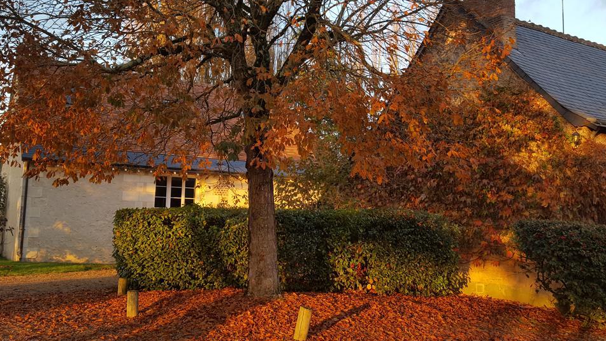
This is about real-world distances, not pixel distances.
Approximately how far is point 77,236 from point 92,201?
1.01 metres

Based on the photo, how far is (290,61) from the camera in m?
6.18

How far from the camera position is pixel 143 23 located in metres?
6.08

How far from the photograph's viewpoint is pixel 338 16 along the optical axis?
22.8 ft

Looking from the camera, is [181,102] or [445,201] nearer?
[181,102]

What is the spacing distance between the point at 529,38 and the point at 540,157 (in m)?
5.65

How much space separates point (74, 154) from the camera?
709 cm

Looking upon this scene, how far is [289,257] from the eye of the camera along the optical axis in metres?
8.54

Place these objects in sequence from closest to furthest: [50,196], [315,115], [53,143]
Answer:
[315,115], [53,143], [50,196]

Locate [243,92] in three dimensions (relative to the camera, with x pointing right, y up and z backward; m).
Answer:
(-0.83, 1.08, -7.26)

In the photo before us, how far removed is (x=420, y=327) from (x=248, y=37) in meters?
5.03

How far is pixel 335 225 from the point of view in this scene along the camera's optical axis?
8847mm

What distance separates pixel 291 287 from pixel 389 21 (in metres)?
4.37

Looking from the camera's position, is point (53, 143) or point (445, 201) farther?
point (445, 201)

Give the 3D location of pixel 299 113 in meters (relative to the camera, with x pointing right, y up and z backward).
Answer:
(-0.04, 0.57, -5.39)

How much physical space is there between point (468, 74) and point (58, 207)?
36.4 ft

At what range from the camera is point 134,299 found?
6.81 metres

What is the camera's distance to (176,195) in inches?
597

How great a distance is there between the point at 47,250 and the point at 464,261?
10.3 m

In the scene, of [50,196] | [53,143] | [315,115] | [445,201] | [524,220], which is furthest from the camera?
[50,196]

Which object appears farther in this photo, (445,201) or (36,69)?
(445,201)

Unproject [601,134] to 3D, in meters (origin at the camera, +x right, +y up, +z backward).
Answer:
(5.84, 0.72, -10.91)

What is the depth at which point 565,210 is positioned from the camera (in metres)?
9.92
